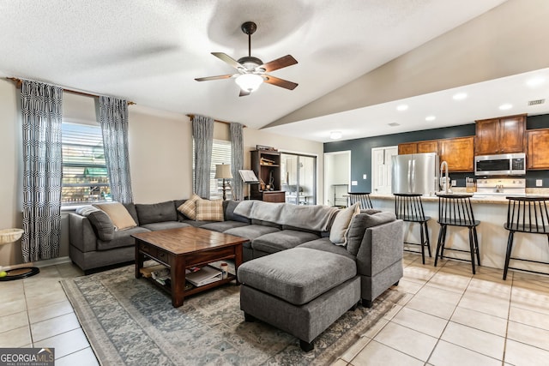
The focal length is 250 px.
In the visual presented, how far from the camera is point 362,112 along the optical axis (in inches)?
189

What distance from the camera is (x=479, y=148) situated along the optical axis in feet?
17.5

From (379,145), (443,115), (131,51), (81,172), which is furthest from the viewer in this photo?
(379,145)

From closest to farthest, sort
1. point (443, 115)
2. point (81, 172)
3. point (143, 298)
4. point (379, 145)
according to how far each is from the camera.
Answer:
point (143, 298) < point (81, 172) < point (443, 115) < point (379, 145)

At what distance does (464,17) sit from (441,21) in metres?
0.31

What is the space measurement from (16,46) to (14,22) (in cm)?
41

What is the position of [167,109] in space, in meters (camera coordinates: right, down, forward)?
(-2.00, -1.38, 4.73)

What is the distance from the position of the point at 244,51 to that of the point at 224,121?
225 centimetres

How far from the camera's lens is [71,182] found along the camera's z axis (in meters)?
3.85

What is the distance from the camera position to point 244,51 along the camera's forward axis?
11.4ft

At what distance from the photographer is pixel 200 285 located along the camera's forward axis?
8.30 ft

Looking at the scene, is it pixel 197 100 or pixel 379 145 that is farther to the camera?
pixel 379 145

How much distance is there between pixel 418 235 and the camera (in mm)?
3887

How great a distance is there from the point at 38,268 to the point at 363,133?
22.6 feet

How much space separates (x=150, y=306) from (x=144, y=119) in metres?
3.34

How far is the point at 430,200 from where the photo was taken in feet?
12.1

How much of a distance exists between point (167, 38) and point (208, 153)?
8.29ft

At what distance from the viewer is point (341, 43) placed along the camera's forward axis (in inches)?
140

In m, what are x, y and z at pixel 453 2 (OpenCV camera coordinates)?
(2.17, -2.20, 3.07)

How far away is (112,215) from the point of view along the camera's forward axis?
11.9ft

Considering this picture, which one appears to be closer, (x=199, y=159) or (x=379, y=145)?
(x=199, y=159)

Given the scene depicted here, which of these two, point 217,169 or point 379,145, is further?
point 379,145

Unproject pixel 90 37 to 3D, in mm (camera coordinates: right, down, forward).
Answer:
(-2016, -1598, 2773)
